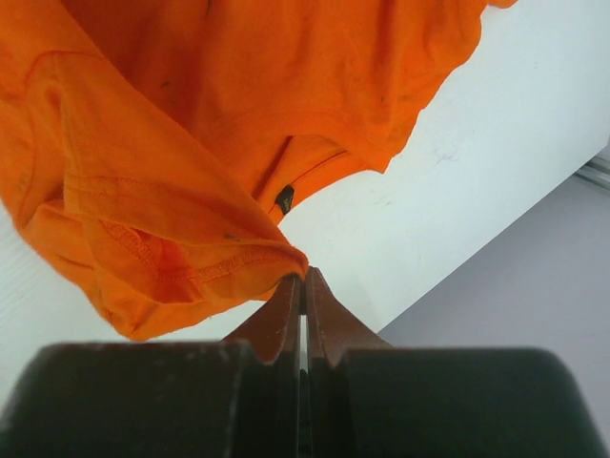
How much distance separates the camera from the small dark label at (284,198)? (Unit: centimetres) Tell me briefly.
28.5 cm or so.
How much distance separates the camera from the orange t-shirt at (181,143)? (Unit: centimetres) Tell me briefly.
16.8 cm or so.
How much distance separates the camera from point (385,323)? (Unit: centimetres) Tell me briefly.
49.3 cm or so.
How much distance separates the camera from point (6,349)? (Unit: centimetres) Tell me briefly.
25.6 cm or so.
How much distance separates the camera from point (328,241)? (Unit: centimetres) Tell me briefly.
35.1 cm or so.
